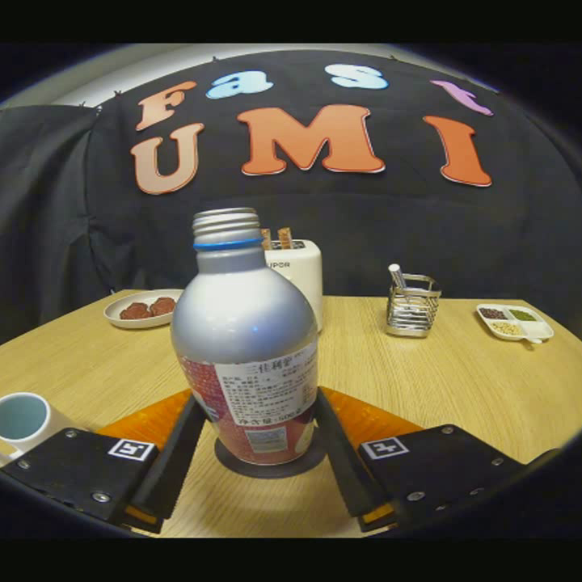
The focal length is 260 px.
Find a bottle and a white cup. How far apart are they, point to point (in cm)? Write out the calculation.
Bottle: at (242, 328), depth ≈ 9.5 cm
White cup: at (45, 421), depth ≈ 13.6 cm
Gap in the image plane ≈ 18.4 cm
Depth gap = 13.6 - 9.5 = 4.1 cm
Total distance = √(gap in the image plane² + depth gap²) = √(18.4² + 4.1²) = 18.9 cm
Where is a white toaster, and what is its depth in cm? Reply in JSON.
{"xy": [297, 261], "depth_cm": 39.3}
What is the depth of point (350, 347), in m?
0.374
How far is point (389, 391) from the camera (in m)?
0.268
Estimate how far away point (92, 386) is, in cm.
31.7
